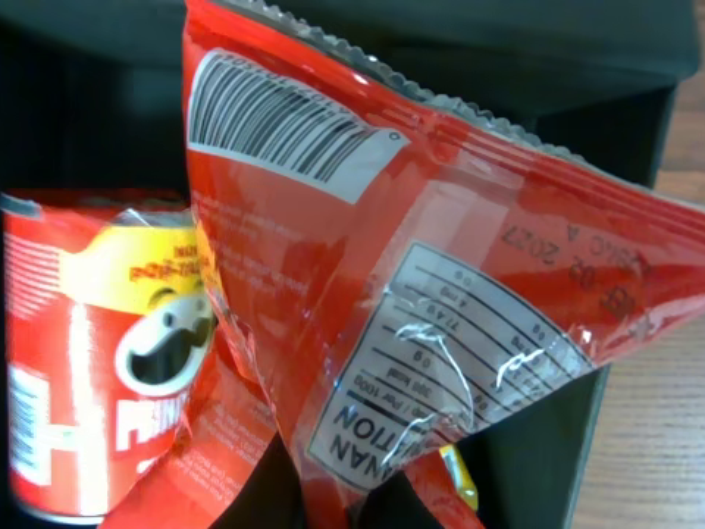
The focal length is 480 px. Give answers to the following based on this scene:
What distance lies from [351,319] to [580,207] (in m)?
0.04

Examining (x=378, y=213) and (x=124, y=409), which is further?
(x=124, y=409)

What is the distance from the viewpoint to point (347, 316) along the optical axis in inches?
2.86

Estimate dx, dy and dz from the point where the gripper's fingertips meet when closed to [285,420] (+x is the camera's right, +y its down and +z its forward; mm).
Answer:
(-4, -10, -23)

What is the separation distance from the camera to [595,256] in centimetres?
7.5

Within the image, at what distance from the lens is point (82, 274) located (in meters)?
0.13

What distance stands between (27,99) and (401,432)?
172 mm

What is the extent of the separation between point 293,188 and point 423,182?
0.072 ft

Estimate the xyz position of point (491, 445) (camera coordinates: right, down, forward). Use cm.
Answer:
(6.3, 8.2, 21.9)

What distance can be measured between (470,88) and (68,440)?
17.7cm

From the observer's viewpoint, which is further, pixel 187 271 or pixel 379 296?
pixel 187 271

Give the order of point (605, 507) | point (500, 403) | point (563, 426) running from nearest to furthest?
point (500, 403)
point (563, 426)
point (605, 507)

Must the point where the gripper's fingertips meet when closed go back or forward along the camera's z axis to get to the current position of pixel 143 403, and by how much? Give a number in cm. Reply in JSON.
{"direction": "forward", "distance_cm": 5.3}

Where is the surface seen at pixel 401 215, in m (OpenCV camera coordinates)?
(0.008, -0.008, 0.076)

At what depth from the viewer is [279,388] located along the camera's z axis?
2.92 inches

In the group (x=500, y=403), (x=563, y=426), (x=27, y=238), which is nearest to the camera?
(x=500, y=403)

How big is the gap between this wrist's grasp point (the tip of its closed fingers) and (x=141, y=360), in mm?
77

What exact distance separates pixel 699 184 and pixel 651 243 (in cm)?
18.3

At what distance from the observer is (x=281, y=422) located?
7.3cm

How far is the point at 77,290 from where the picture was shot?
13.5 cm

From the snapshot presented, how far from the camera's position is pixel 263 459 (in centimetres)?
7.0

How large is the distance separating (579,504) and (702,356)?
9.5cm

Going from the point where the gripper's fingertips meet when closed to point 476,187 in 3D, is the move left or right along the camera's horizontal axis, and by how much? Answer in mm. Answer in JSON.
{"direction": "right", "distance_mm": 26}

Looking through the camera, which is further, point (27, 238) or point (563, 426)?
point (563, 426)

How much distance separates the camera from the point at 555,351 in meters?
0.07

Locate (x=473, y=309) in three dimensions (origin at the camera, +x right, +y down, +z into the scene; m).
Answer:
(0.018, 0.007, 0.072)

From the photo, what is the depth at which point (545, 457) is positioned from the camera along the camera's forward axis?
0.574 feet
